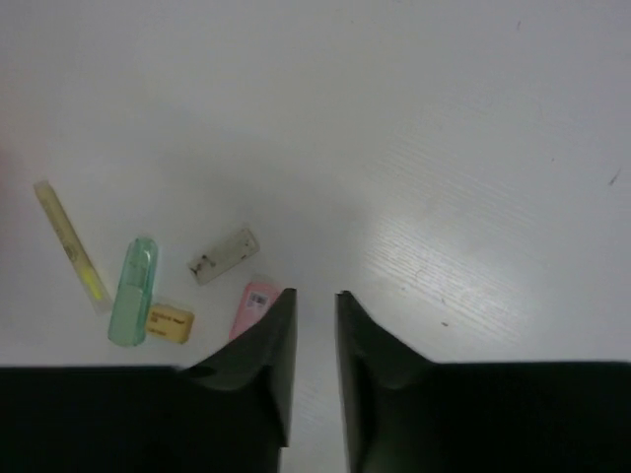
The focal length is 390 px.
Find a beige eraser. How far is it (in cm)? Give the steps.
Location: (168, 322)
Edge pixels: (148, 317), (190, 329)
Apparent size = √((190 − 148)² + (329 − 317)²) = 44 px
Actual size ≈ 3.4 cm
Distance = focal length × actual size / apparent size = 390 × 3.4 / 44 = 30.1 cm
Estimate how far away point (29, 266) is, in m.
0.31
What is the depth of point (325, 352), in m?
0.30
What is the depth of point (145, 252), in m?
0.30
